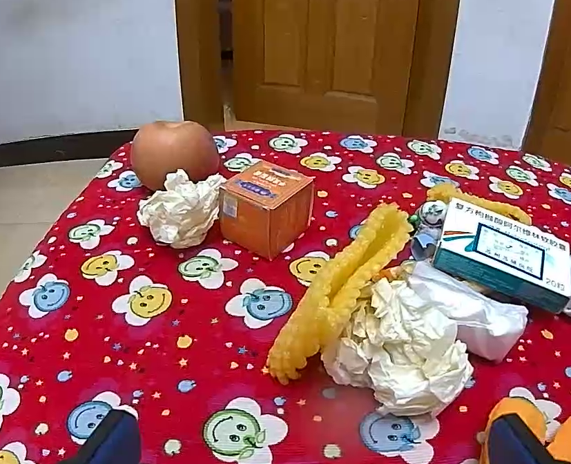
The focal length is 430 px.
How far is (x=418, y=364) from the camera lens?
0.571 feet

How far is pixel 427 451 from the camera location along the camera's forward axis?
166 mm

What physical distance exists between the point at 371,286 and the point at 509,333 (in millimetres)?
79

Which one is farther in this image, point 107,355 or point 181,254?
point 181,254

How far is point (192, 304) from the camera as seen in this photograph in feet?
0.812

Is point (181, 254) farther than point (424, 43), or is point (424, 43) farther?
point (424, 43)

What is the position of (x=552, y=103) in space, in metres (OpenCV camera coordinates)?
(1.005, -0.537, 1.353)

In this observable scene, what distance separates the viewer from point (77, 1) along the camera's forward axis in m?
1.321

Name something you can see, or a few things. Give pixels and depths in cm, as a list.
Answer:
- orange box (267, 207): 25.7 cm
- apple (174, 152): 33.4 cm
- teal-and-white medicine box (504, 255): 22.5 cm
- red smiley-patterned tablecloth (252, 362): 21.3 cm
- crumpled white paper ball (407, 352): 17.3 cm

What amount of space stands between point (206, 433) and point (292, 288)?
0.356 ft

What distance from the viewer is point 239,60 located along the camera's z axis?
5.910ft

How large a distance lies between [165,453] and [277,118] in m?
1.832

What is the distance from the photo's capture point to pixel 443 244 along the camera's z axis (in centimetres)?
22.9

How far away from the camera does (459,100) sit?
142.5 centimetres

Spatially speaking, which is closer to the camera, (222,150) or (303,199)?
(303,199)

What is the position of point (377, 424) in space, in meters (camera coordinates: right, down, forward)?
(0.042, 0.089, 0.180)

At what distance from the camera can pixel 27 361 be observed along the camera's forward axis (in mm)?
206

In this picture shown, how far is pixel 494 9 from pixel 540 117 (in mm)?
469
